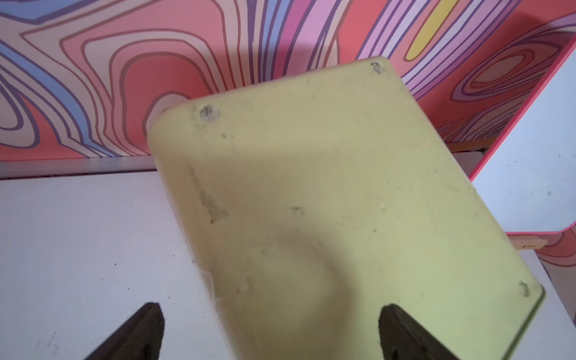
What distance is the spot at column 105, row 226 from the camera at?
About 10.9 inches from the camera.
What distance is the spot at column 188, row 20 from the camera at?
About 8.2 inches from the camera.
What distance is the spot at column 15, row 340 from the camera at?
About 8.5 inches from the camera.
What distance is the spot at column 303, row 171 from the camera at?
About 4.9 inches from the camera.
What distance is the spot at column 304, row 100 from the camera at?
About 5.6 inches from the camera.
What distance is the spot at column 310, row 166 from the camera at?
About 5.0 inches from the camera.
